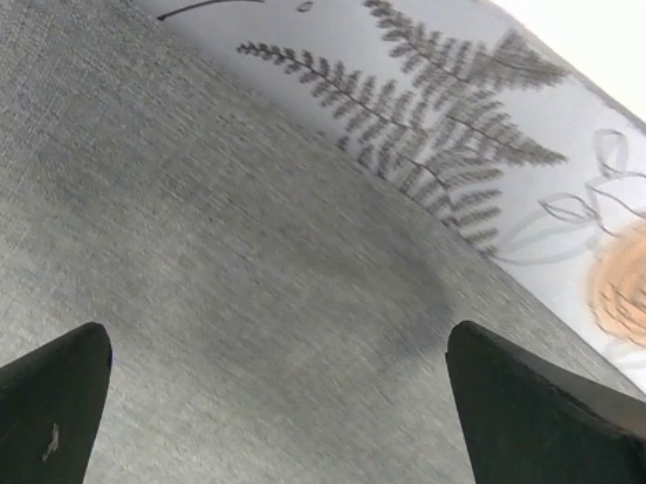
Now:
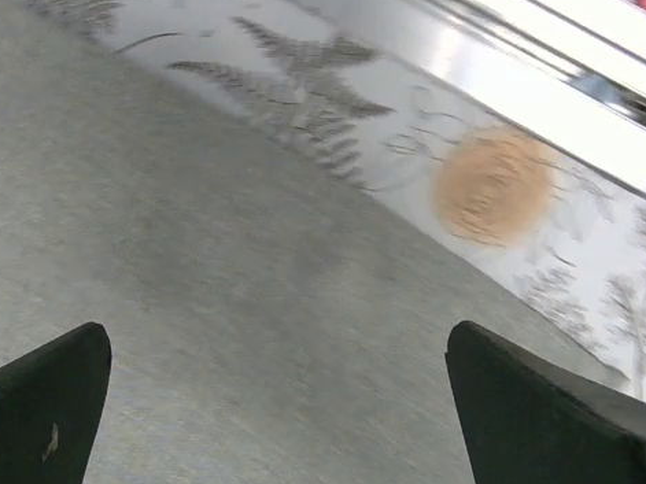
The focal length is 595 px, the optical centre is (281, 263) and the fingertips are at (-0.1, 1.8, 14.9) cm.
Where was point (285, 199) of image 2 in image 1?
[381, 257]
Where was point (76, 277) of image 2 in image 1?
[74, 313]
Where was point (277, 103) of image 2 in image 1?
[393, 125]
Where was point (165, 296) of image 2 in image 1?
[194, 352]
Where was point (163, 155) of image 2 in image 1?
[214, 176]
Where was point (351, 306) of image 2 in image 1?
[443, 396]
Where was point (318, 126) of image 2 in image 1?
[448, 166]
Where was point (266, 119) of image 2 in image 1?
[372, 146]
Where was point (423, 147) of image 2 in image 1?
[594, 215]
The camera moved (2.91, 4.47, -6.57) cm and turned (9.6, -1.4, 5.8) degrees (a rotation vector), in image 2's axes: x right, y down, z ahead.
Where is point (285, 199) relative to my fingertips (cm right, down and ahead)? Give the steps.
In image 1: (381, 257)
Lens distortion: small
Corrected for the turn = (381, 257) rotated by (-9.6, 1.4, -5.8) degrees = (401, 346)
Shift in y = 346 - 199 = 147 px
Pixels from centre = 346 - 263 = 83 px
Depth = (focal length * move down - pixels from centre * move ahead) / shift = (595 * 4.47 - 83 * (-6.57)) / 147 = (2659.65 - (-545.31)) / 147 = 3204.96 / 147 = 21.8 cm
Right of the camera = (x - centre x) * depth / focal length = (285 - 281) * 21.8 / 595 = 0.1 cm
Down from the camera = (y - centre y) * depth / focal length = (199 - 263) * 21.8 / 595 = -2.3 cm
From the fingertips = (right, down, depth) - fingertips = (0.1, -2.3, 21.8) - (-0.1, 1.8, 14.9) = (0.2, -4.1, 6.9) cm
Between the fingers? no
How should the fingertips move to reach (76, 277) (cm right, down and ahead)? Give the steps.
In image 1: (74, 313)
Lens distortion: small
Corrected for the turn = (74, 313) rotated by (-9.6, 1.4, -5.8) degrees = (95, 436)
Shift in y = 436 - 277 = 159 px
Pixels from centre = 436 - 263 = 173 px
Depth = (focal length * move down - pixels from centre * move ahead) / shift = (595 * 4.47 - 173 * (-6.57)) / 159 = (2659.65 - (-1136.61)) / 159 = 3796.26 / 159 = 23.9 cm
Right of the camera = (x - centre x) * depth / focal length = (76 - 281) * 23.9 / 595 = -8.2 cm
Down from the camera = (y - centre y) * depth / focal length = (277 - 263) * 23.9 / 595 = 0.6 cm
From the fingertips = (right, down, depth) - fingertips = (-8.2, 0.6, 23.9) - (-0.1, 1.8, 14.9) = (-8.1, -1.2, 9.0) cm
Between the fingers? no
